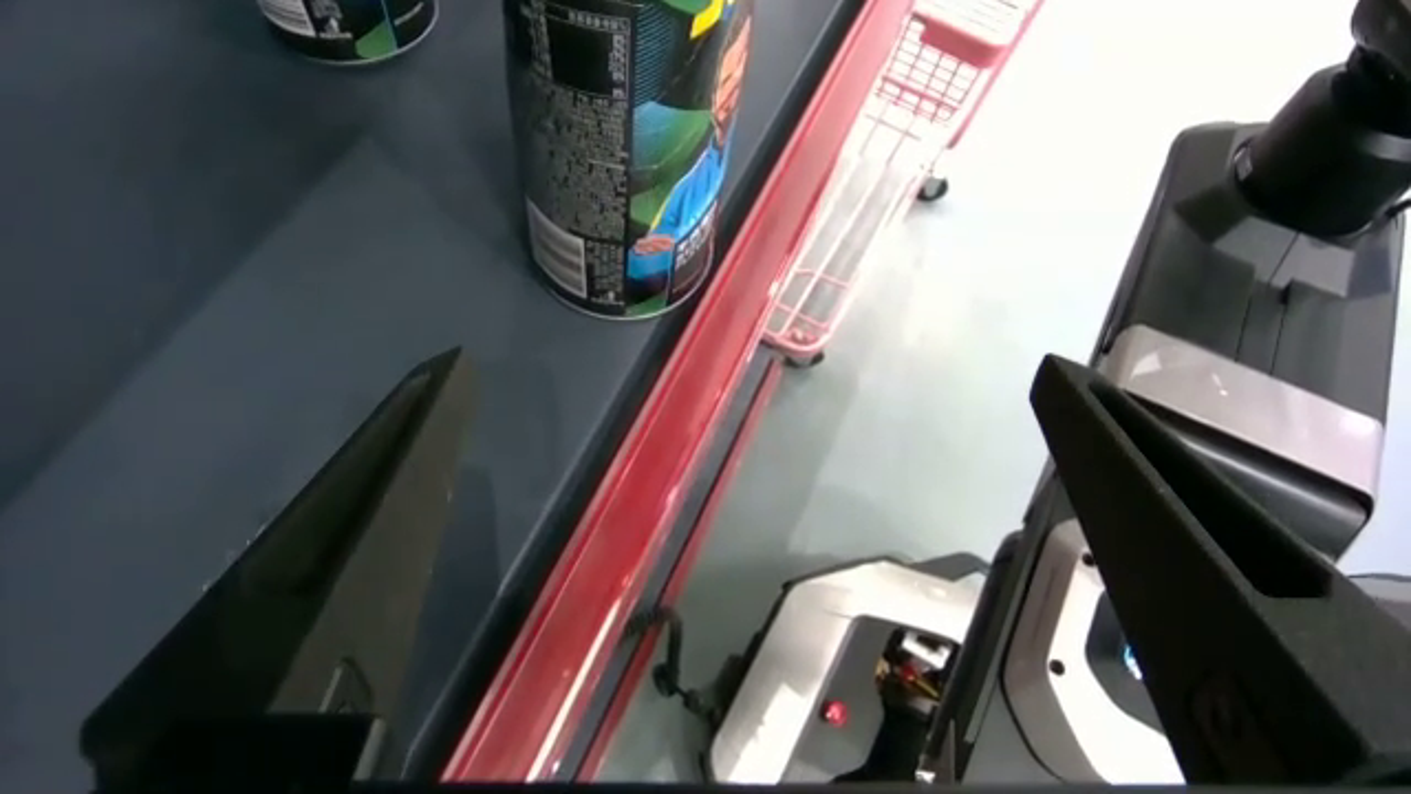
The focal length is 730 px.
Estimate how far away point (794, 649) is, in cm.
88.0
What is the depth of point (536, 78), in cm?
17.7
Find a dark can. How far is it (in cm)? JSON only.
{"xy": [629, 67], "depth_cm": 16.7}
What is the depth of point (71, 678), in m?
0.19
